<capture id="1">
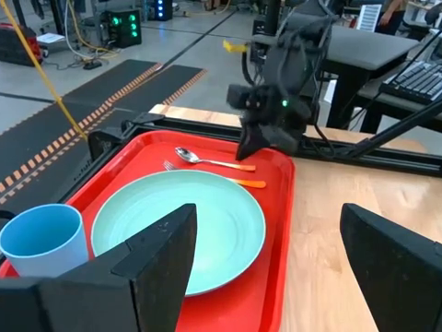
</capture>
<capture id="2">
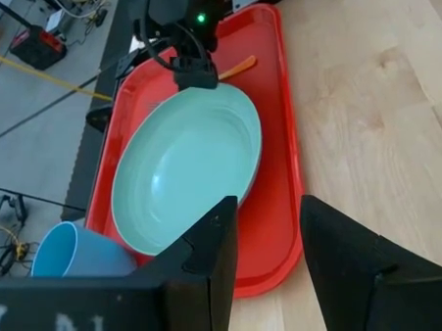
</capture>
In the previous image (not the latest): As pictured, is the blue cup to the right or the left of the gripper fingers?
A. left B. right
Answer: A
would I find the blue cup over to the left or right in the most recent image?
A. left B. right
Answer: A
